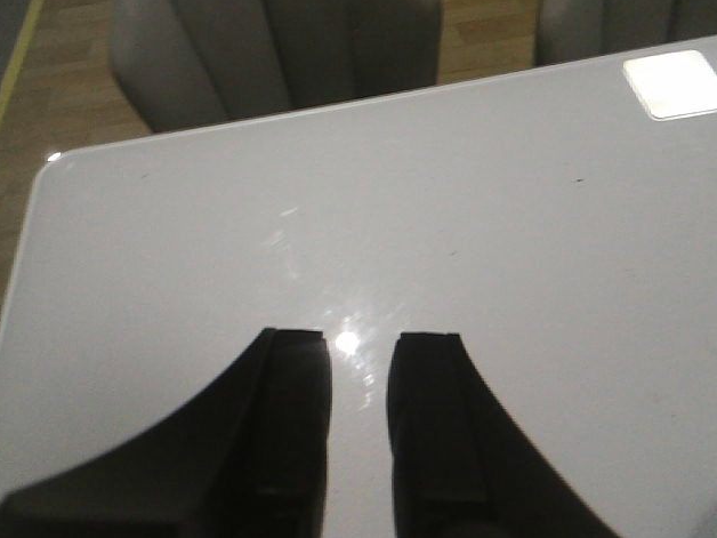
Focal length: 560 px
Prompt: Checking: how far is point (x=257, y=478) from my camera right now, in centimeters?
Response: 7.8

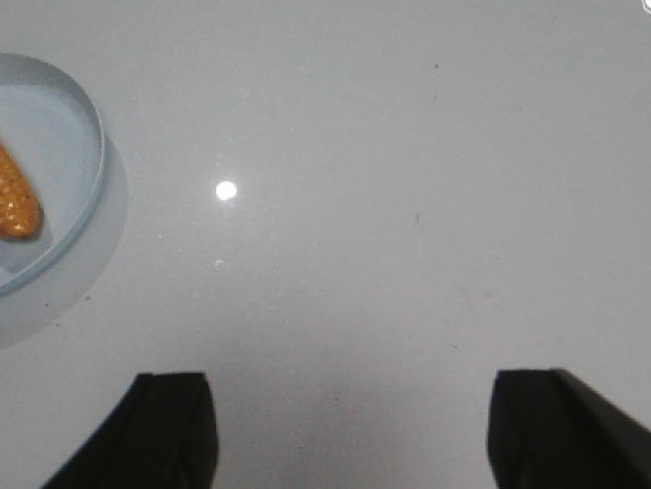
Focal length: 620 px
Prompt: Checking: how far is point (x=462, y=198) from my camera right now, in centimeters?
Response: 38.3

